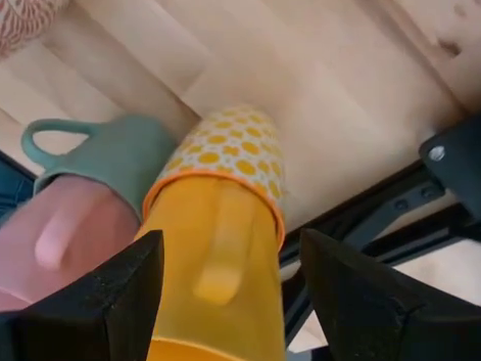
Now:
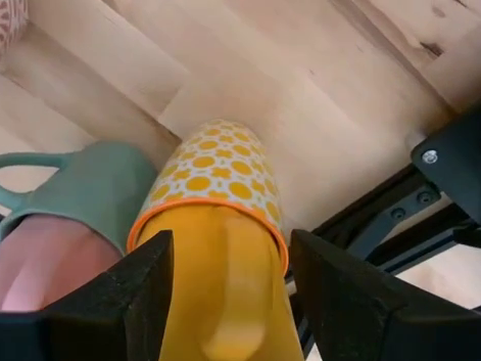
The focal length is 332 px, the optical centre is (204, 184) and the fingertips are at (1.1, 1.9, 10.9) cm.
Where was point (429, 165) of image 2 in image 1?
[435, 161]
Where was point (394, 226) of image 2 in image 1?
[397, 217]
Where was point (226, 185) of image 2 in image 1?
[233, 162]
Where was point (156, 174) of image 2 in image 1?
[175, 147]
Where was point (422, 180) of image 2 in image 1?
[427, 176]
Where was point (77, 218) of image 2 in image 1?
[101, 180]
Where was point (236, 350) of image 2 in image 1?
[220, 292]
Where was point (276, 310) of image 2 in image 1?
[255, 260]
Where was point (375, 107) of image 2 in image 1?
[388, 102]
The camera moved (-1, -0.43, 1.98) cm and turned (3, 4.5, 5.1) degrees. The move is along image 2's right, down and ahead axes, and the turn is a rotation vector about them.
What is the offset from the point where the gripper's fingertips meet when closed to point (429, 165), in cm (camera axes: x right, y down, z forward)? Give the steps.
Match in image 1: (435, 161)
Lens distortion: small
With the camera's turn undone = (435, 161) rotated by (-3, -4.5, -5.1) degrees = (396, 161)
Shift in x = 396 - 429 = -33 px
Pixels from centre = 396 - 204 = 192 px
Depth = (focal length * move right - pixels from centre * move ahead) / shift = (332 * (-1) - 192 * 1.98) / (-33) = (-332 - 380.16) / (-33) = -712.16 / (-33) = 21.6 cm
Right of the camera ≈ 14.8 cm
Down from the camera ≈ -1.3 cm
From the fingertips = (right, down, depth) - fingertips = (14.8, -1.3, 21.6) - (1.1, 1.9, 10.9) = (13.7, -3.2, 10.7) cm
Is that point where the fingertips would close? no
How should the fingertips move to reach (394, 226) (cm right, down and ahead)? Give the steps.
Match in image 1: (397, 217)
Lens distortion: small
With the camera's turn undone = (397, 217) rotated by (-3, -4.5, -5.1) degrees = (367, 217)
Shift in x = 367 - 394 = -27 px
Pixels from centre = 367 - 204 = 163 px
Depth = (focal length * move right - pixels from centre * move ahead) / shift = (332 * (-1) - 163 * 1.98) / (-27) = (-332 - 322.74) / (-27) = -654.74 / (-27) = 24.2 cm
Right of the camera ≈ 14.0 cm
Down from the camera ≈ 3.1 cm
From the fingertips = (right, down, depth) - fingertips = (14.0, 3.1, 24.2) - (1.1, 1.9, 10.9) = (12.9, 1.2, 13.3) cm
Is that point where the fingertips would close? no
